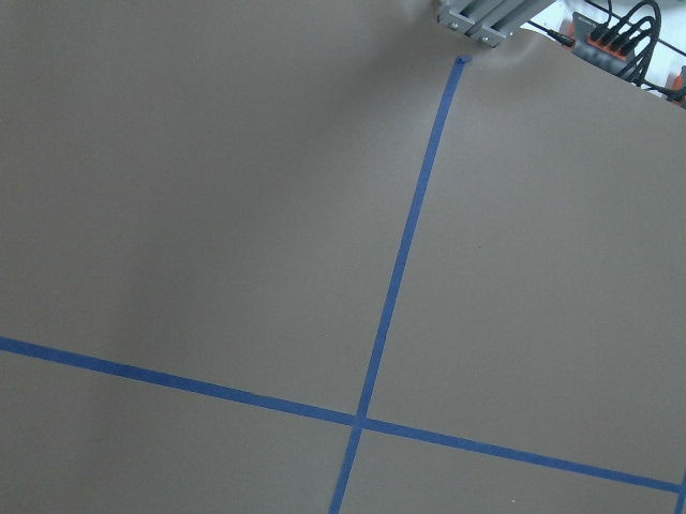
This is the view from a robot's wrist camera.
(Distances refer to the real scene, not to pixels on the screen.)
1. Pixel (643, 435) and pixel (642, 281): distance? No need to be exact.
about 17 cm
2. Tell me if pixel (409, 465) is nearer to the camera than 20 cm. Reply YES or NO.
NO
3. quick q: pixel (642, 281) farther from cam than pixel (255, 326)? Reply YES or NO.
YES
4. Give an estimate of the distance between pixel (188, 448) and pixel (28, 368). No need to be exact.
about 14 cm
5. Please report the distance between the lens and pixel (643, 435). No need to be exact.
about 53 cm
6. What's the camera-distance offset of pixel (637, 254) beyond pixel (188, 448)? No need to be exact.
about 11 cm
7. Range to pixel (28, 368)? No need to be exact.
about 38 cm
